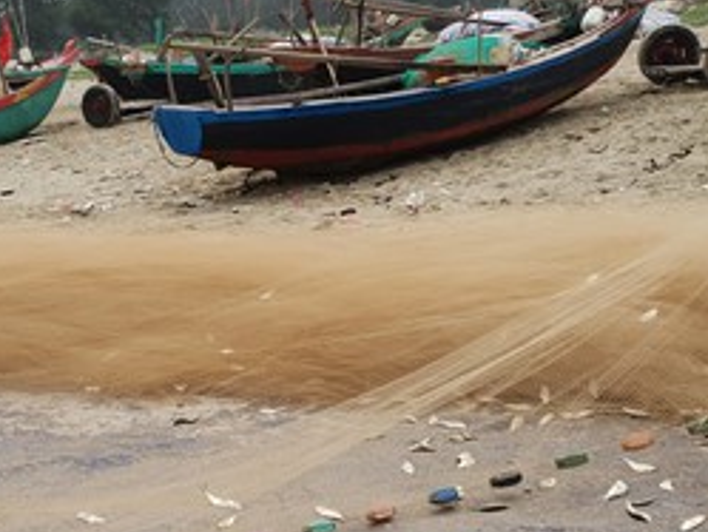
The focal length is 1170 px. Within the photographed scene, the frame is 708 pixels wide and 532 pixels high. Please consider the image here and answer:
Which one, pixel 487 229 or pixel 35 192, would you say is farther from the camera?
pixel 35 192

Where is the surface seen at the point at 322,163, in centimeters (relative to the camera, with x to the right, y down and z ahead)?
(-30, -93, 1082)

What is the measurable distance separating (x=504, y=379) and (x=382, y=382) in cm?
49

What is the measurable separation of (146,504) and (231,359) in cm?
137

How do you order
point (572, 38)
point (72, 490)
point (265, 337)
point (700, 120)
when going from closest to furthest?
point (72, 490)
point (265, 337)
point (700, 120)
point (572, 38)

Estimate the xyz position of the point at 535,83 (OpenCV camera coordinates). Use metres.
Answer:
(1.70, -1.72, 11.58)

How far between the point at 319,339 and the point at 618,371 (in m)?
1.22

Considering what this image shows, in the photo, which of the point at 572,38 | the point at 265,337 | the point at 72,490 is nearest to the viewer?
the point at 72,490

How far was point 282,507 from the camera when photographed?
12.3ft

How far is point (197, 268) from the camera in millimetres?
5565

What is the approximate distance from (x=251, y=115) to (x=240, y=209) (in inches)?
32.0

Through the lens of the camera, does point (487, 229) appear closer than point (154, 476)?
No

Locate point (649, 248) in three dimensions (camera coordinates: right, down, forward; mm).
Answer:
(1222, -64, 5104)

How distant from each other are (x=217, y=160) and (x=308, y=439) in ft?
21.4

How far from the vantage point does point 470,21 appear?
1419cm

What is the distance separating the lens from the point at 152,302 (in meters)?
5.37

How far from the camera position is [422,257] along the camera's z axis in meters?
5.41

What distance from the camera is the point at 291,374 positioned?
16.2 feet

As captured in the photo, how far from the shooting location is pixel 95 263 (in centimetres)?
563

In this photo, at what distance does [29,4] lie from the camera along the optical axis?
4376 centimetres

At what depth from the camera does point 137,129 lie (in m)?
16.6

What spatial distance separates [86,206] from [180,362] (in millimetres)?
5924

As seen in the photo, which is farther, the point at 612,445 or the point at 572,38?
the point at 572,38
